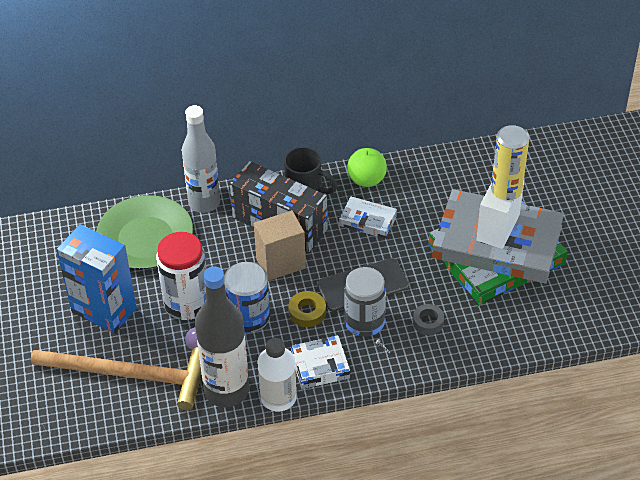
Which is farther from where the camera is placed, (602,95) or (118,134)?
(602,95)

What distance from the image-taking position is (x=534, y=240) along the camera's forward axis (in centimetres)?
250.6

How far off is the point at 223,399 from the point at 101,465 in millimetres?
1029

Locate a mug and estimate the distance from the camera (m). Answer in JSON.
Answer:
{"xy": [307, 169], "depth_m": 2.693}

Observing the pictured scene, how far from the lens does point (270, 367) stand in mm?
2288

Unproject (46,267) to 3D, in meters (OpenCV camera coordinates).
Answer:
(-0.490, 0.049, 2.575)

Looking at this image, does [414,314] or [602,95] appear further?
[602,95]

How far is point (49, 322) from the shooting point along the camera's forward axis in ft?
8.183

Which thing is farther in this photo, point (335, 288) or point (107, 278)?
point (335, 288)

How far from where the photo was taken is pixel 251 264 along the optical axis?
2429mm

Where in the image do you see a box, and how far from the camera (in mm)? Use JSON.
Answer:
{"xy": [97, 278], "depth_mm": 2371}

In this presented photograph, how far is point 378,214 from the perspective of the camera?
261.7cm

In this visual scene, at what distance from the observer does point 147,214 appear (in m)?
2.646

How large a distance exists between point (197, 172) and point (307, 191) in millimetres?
201

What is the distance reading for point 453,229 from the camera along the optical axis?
8.285 feet

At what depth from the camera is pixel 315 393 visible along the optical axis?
2.389m

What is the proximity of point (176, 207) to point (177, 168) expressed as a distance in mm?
358

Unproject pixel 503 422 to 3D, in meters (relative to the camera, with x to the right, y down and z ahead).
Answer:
(0.428, 0.425, 3.351)

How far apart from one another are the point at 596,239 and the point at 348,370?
0.544m
